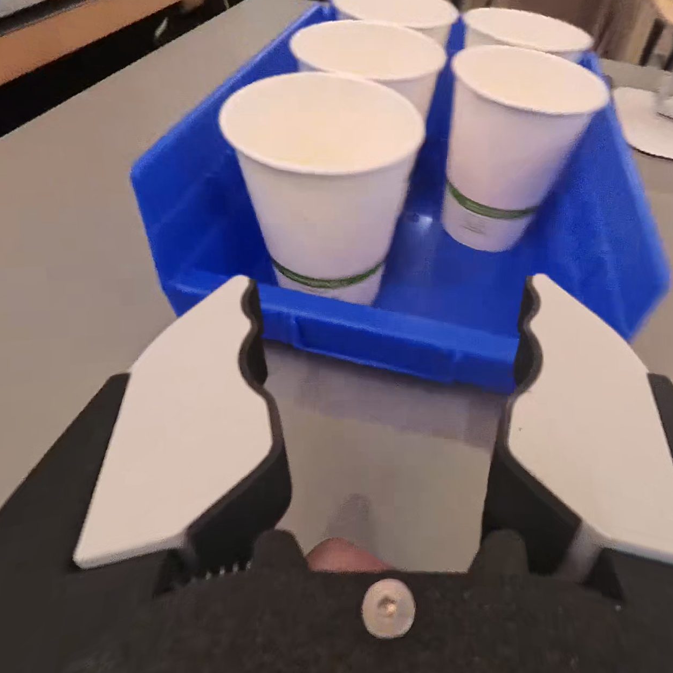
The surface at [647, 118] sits 43 cm from the camera.
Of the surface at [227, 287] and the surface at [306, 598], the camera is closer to the surface at [306, 598].
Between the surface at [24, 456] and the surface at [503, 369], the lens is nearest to the surface at [503, 369].
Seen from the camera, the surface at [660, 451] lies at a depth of 7 cm.
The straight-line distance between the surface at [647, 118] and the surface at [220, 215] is 49 cm.
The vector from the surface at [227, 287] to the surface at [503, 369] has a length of 13 cm.
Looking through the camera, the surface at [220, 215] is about 24 cm away.
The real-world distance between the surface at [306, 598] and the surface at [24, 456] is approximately 22 cm.
